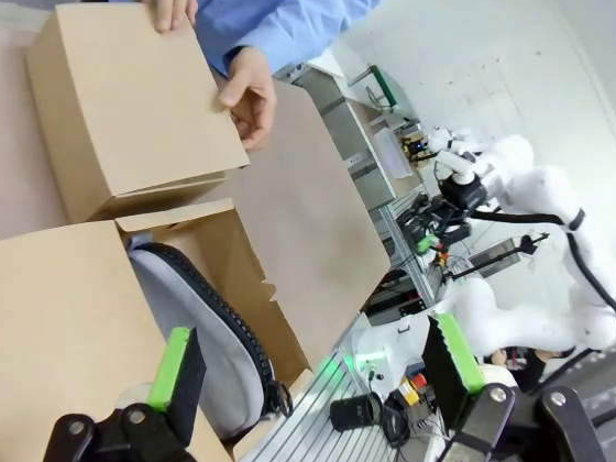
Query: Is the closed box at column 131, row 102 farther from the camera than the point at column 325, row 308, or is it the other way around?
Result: point at column 325, row 308
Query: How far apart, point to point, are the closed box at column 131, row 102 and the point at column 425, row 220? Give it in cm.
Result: 57
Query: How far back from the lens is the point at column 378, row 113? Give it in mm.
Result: 2408
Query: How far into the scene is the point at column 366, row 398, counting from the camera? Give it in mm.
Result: 855
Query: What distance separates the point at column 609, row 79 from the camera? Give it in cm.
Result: 257
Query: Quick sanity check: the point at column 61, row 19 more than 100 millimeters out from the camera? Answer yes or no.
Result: Yes.
